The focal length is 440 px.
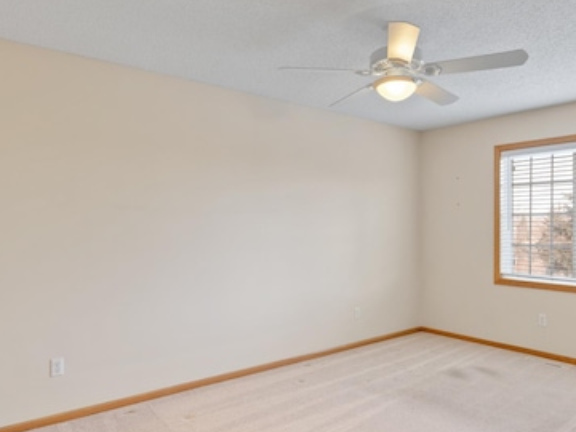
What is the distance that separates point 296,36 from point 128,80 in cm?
136

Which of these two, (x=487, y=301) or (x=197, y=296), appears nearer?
(x=197, y=296)

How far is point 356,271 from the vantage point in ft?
15.5

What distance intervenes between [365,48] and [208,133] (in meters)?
1.49

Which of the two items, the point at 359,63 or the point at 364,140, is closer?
the point at 359,63

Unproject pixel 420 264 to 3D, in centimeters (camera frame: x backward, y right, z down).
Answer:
(-539, 168, 63)

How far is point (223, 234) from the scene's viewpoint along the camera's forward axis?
12.5 ft

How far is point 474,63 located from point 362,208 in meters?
2.65

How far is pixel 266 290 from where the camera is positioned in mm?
4027

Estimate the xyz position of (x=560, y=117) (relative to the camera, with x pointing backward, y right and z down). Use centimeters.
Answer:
(-415, 264, -94)

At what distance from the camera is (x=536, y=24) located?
2536 millimetres

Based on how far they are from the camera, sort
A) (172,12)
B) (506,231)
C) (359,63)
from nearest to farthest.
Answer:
(172,12) < (359,63) < (506,231)

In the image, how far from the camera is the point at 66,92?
3173 mm

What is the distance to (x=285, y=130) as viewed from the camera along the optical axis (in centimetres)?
424

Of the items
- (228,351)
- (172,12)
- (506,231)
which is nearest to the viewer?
(172,12)

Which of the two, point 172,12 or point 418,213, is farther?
point 418,213

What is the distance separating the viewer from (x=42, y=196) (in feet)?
9.98

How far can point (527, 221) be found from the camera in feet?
15.0

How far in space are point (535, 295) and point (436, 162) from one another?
1.91 m

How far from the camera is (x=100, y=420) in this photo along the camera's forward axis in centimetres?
300

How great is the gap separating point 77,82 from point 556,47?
3176 mm

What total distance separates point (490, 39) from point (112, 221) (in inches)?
110

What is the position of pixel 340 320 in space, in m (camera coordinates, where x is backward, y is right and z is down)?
(-4.56, 0.57, 1.13)
